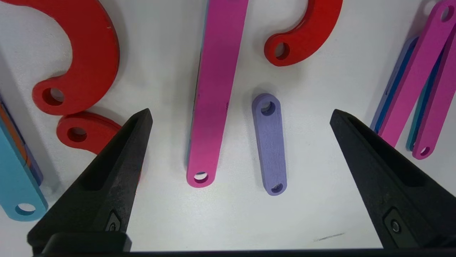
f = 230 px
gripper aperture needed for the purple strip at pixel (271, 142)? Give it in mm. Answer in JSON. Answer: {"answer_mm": 20}
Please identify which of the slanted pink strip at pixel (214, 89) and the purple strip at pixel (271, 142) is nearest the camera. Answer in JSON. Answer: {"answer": "slanted pink strip"}
